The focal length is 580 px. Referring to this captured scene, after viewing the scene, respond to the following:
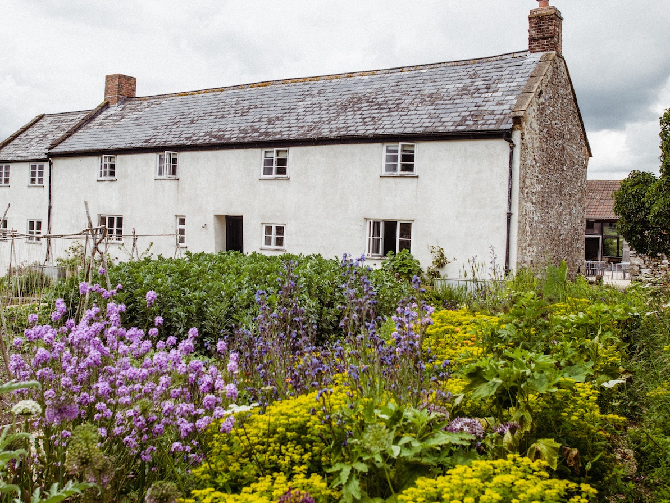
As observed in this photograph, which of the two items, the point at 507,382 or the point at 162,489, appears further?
the point at 507,382

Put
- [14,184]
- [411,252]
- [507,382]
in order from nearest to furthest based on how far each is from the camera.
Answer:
[507,382]
[411,252]
[14,184]

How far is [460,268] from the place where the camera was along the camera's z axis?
15.3m

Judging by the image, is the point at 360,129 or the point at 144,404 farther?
the point at 360,129

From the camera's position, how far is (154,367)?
3.69 meters

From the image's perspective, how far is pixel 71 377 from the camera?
3.52 m

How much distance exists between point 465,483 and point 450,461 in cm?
74

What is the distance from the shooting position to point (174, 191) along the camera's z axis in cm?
1960

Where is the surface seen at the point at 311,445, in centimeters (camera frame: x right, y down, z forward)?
(-15, 117, 348)

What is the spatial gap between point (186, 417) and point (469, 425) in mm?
1728

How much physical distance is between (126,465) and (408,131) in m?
13.6

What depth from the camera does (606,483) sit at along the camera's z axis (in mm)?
3890

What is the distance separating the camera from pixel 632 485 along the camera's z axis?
3801mm

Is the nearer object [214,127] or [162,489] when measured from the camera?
[162,489]

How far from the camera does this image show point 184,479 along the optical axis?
343cm

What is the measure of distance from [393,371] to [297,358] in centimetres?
127

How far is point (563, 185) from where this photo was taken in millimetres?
18661

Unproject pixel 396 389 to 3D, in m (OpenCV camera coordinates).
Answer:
(0.44, 1.00, 4.20)

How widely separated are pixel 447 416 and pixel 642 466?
1625 mm

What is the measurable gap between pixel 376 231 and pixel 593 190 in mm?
20935

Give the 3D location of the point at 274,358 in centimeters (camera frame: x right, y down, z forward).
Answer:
(-54, 95, 511)

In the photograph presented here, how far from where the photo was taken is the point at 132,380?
3.60m

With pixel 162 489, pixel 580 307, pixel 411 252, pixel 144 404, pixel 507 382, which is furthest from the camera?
pixel 411 252
